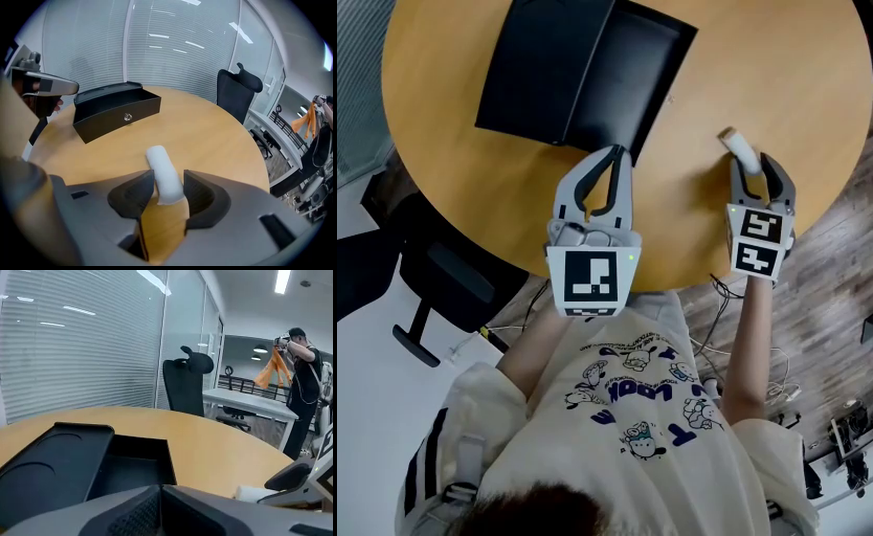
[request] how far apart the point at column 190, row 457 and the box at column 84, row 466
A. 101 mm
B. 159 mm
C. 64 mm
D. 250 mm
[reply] D
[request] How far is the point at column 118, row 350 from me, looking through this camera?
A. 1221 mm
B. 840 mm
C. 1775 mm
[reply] B
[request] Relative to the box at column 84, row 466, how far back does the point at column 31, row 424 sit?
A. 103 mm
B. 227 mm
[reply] B
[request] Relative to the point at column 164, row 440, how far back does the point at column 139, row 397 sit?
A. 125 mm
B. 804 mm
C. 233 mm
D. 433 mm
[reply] B
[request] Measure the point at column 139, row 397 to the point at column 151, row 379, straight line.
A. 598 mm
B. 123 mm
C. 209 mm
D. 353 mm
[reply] C
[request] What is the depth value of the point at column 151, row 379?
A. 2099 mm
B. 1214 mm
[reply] B
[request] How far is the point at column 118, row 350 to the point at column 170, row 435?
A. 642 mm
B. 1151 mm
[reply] A
